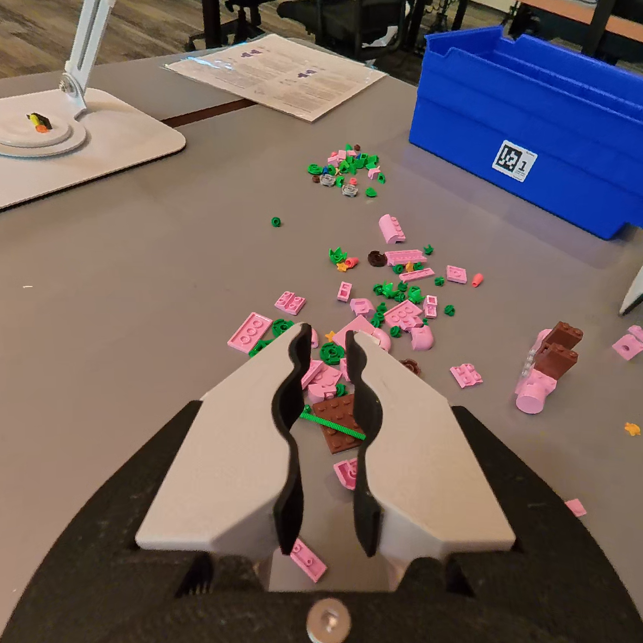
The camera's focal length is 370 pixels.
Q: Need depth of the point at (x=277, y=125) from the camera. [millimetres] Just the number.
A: 479
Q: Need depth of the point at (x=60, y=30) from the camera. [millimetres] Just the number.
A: 2716
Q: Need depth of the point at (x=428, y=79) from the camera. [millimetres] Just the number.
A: 450
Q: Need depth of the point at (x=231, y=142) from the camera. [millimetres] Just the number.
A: 433
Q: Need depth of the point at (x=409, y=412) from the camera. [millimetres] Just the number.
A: 90
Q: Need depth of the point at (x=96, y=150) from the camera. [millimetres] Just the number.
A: 372
